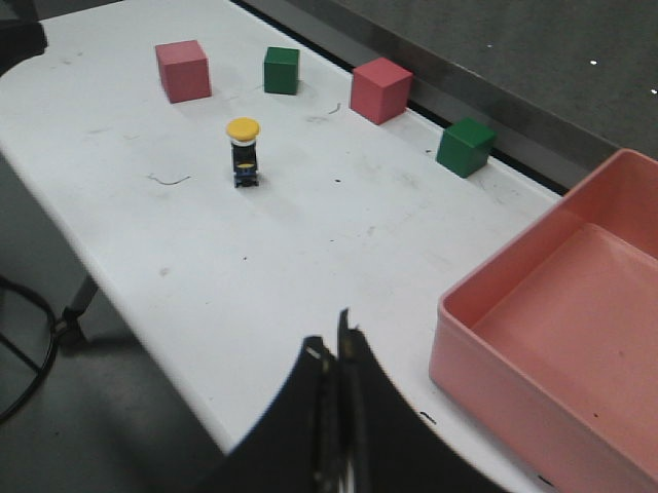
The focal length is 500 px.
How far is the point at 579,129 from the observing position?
0.563 m

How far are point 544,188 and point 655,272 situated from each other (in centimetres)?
15.7

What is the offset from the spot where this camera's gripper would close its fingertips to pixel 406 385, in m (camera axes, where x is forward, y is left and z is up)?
(0.323, -0.067, -0.099)

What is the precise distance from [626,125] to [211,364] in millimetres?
509

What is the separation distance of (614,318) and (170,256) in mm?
444

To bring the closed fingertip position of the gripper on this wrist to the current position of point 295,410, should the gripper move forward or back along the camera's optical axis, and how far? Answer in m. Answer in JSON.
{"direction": "back", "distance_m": 0.036}

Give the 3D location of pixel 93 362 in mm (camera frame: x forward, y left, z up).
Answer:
(1249, 569, -312)

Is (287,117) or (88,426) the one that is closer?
(287,117)

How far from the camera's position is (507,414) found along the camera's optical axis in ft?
1.240

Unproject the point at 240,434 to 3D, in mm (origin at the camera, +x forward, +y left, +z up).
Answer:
(401, 67, -158)

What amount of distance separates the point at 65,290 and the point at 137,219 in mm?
974

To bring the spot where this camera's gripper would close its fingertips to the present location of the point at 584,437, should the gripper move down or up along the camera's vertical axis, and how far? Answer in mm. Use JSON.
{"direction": "down", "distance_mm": 97}

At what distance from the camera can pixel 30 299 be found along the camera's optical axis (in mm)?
1320

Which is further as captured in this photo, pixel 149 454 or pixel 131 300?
pixel 149 454

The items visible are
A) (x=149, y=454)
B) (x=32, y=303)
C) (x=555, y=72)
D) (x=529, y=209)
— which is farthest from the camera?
(x=32, y=303)

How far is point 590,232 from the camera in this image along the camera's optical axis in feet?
1.880

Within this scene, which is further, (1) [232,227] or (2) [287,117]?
(2) [287,117]

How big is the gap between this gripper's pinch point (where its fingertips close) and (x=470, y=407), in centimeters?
33.5

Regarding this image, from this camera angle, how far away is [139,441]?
1.128m

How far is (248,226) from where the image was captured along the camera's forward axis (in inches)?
22.15

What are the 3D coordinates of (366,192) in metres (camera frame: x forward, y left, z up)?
(0.614, -0.050, 0.051)

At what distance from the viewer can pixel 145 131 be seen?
2.211 feet

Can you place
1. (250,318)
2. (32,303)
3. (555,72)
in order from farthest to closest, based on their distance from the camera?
(32,303) → (555,72) → (250,318)

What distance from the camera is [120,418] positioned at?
1160mm

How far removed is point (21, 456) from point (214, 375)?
3.047 ft

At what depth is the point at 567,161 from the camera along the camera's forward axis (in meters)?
0.596

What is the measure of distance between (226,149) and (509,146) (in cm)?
36.4
